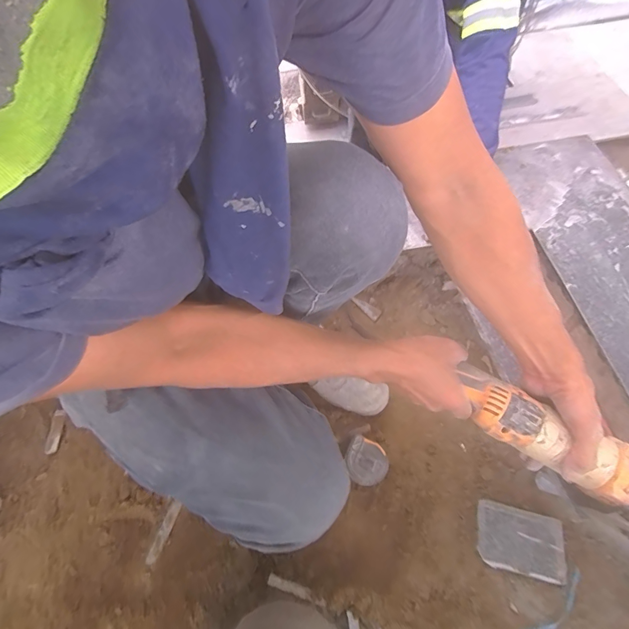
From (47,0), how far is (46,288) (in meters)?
0.09

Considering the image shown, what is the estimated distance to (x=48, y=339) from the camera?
20.7cm

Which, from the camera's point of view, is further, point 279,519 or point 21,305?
point 279,519

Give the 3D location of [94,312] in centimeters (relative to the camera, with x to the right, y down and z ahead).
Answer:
(-11.6, -0.1, 19.1)

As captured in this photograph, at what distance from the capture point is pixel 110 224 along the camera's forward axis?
133mm

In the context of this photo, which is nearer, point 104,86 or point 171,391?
point 104,86

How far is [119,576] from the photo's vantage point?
1.871 feet

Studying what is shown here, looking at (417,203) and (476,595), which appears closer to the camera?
(417,203)

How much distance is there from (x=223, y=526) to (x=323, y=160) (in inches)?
14.66

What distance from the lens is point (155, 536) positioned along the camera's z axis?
1.946 feet

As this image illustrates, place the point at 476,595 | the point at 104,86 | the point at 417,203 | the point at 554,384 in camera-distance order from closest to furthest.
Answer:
the point at 104,86 → the point at 417,203 → the point at 554,384 → the point at 476,595

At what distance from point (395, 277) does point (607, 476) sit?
0.49 m

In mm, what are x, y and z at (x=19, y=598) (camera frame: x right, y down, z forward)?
(-451, 435, 559)

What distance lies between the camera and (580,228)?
0.71m

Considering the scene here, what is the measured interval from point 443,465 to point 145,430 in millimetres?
488

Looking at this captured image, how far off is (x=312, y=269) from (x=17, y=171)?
8.47 inches

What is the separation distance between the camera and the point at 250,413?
0.38 m

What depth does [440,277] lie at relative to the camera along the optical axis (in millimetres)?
799

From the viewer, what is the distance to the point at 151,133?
11.0 centimetres

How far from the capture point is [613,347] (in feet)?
1.93

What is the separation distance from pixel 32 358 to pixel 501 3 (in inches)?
37.86

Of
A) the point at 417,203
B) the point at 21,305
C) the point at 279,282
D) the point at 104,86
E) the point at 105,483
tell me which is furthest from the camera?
the point at 105,483

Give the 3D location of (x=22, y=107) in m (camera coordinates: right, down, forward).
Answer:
(-0.082, -0.058, 0.103)
